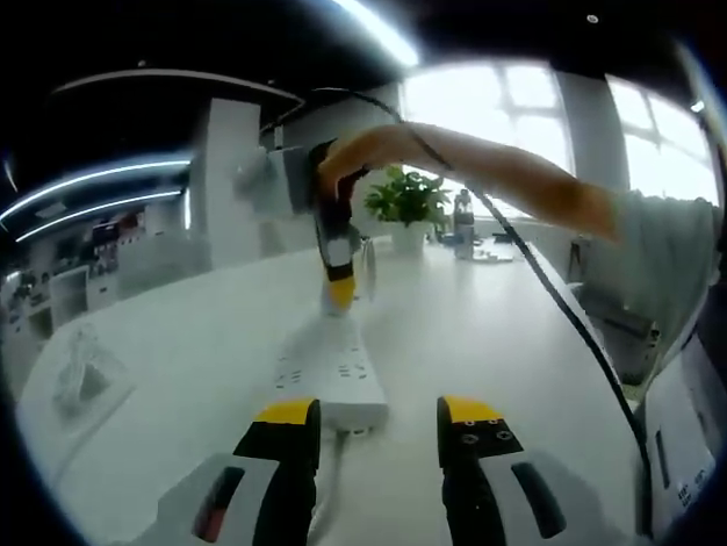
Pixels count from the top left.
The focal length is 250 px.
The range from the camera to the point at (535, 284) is 19.0 inches.
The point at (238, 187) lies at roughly 7.4 inches from the camera.
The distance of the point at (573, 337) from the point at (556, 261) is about 86.5 inches.
